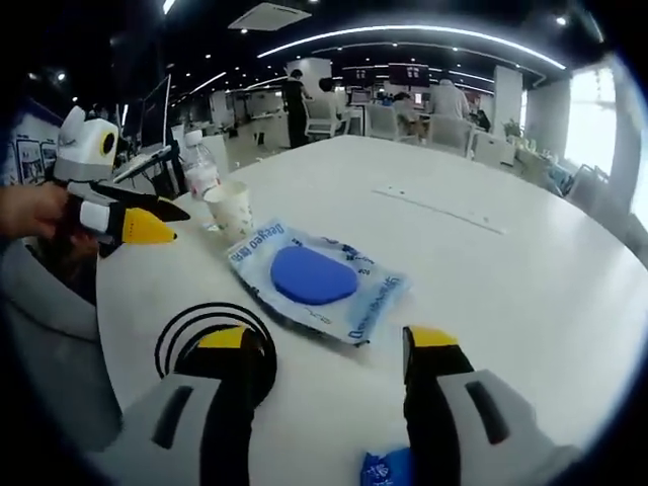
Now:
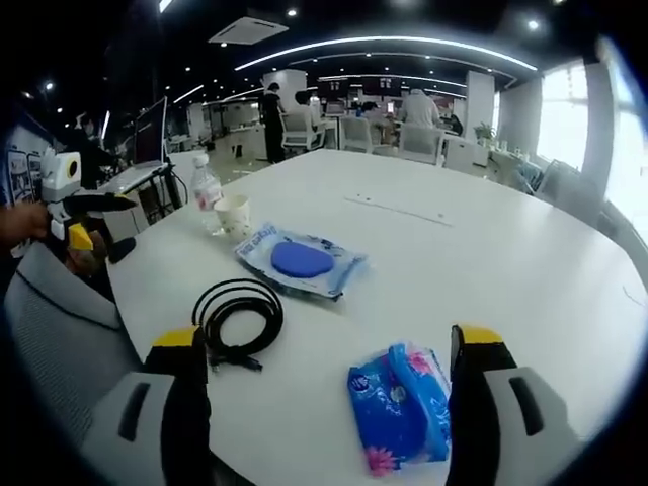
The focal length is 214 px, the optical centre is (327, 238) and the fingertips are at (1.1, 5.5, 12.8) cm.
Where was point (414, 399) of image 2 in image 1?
out of view
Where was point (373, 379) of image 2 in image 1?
[398, 473]
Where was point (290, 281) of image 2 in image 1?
[292, 310]
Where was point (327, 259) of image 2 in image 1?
[349, 277]
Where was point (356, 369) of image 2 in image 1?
[376, 458]
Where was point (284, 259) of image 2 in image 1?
[287, 273]
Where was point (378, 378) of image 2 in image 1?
[405, 473]
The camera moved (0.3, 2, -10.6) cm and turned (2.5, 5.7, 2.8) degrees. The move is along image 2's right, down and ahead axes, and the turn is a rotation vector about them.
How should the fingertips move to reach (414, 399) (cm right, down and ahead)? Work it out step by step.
Match in image 1: out of view, so can't triangulate
Depth ≈ 13.6 cm
Right of the camera ≈ 7.6 cm
Down from the camera ≈ 14.1 cm
Offset = (right, down, depth) - fingertips = (7.6, 14.1, 13.6) - (1.1, 5.5, 12.8) = (6.5, 8.6, 0.8) cm
Would closing now pinch that exact spot? no
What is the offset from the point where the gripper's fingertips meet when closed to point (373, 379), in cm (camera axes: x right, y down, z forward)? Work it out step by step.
Match in image 1: (398, 473)
Lens distortion: too large to triangulate
Depth ≈ 17.2 cm
Right of the camera ≈ 4.4 cm
Down from the camera ≈ 13.7 cm
Offset = (right, down, depth) - fingertips = (4.4, 13.7, 17.2) - (1.1, 5.5, 12.8) = (3.3, 8.2, 4.4) cm
Would closing now pinch that exact spot? no
